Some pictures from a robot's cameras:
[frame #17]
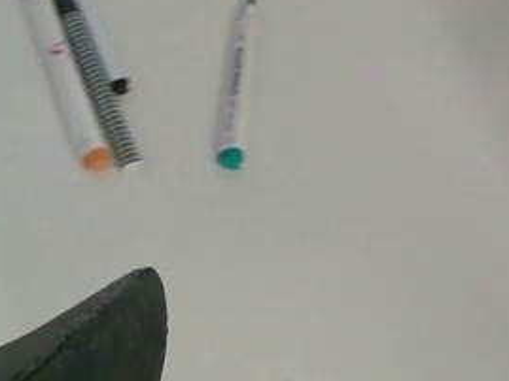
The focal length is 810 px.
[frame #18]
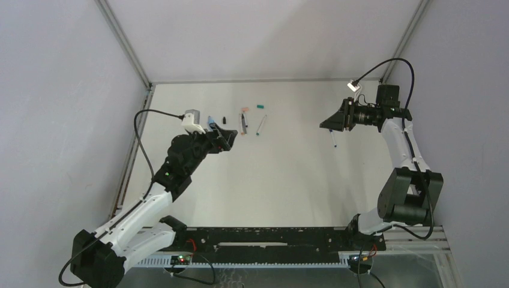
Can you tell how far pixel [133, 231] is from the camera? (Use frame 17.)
38.0 centimeters
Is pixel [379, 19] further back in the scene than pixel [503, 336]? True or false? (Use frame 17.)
True
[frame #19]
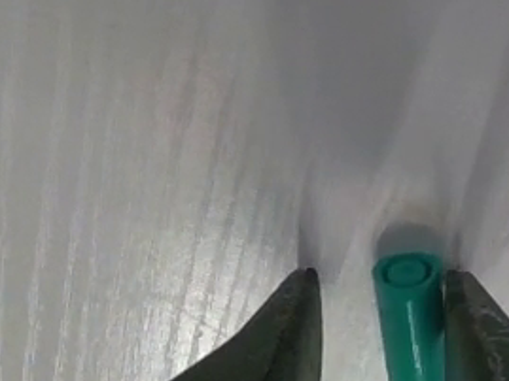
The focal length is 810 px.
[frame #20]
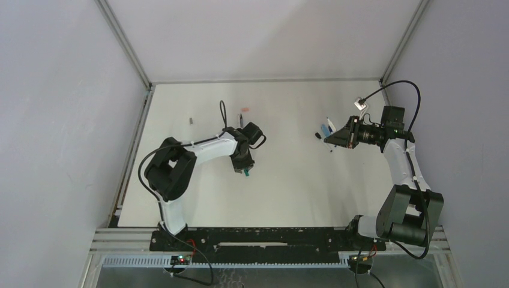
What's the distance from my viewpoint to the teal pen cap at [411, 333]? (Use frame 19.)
14.6 centimeters
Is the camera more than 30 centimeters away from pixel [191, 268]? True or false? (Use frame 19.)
False
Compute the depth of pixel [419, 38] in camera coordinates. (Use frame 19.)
12.2 centimeters
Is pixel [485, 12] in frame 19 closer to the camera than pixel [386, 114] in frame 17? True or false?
True
